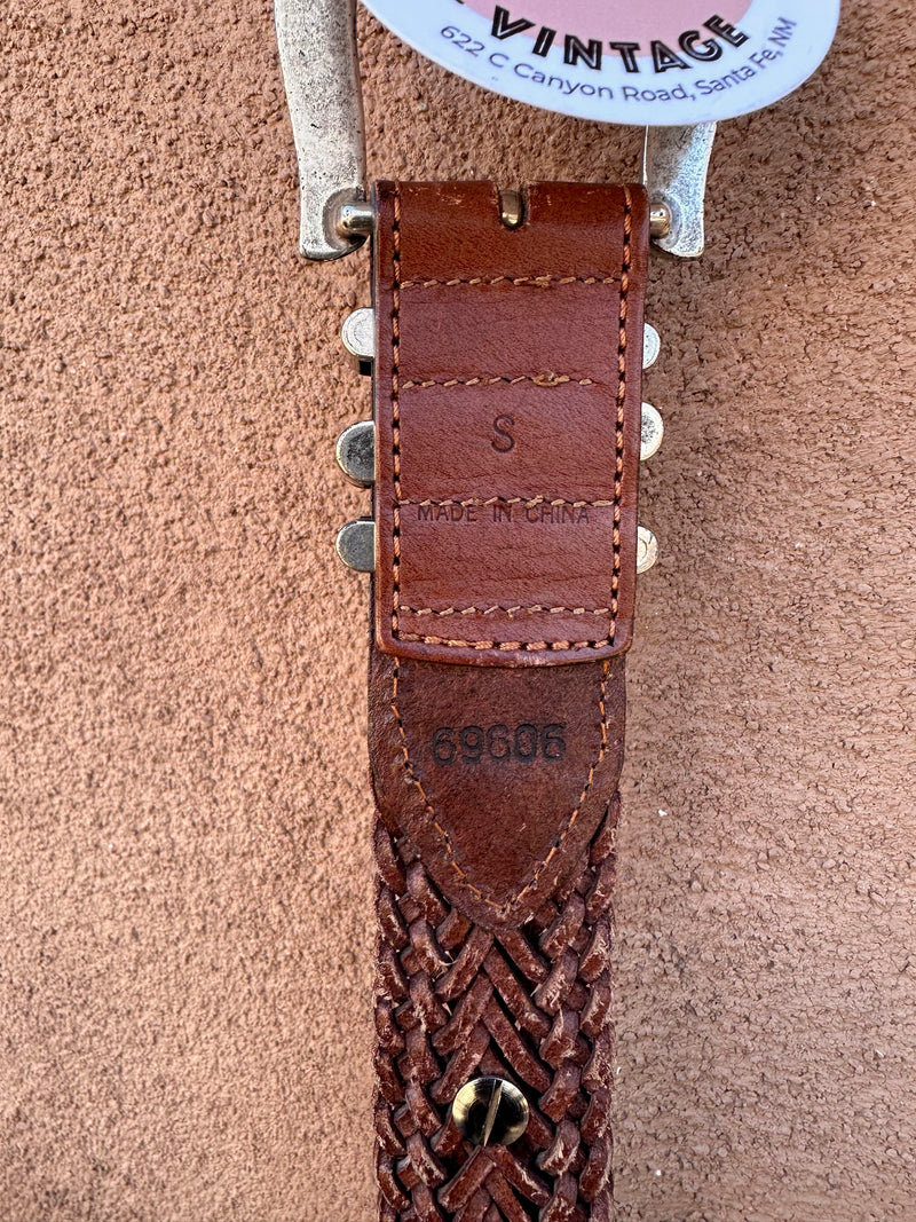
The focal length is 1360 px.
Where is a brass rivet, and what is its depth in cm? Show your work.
Location: (490, 1112)
Opposite edges: (452, 1106), (527, 1117)
Size in pixels = √((527 - 452)² + (1117 - 1106)²) = 76 px
Physical size ≈ 1.0 cm
Distance from the camera = focal length × physical size / size in pixels = 1360 × 1.0 / 76 = 17.9 cm
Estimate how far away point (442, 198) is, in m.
0.17
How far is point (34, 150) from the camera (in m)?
0.20
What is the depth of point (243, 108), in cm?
19.8
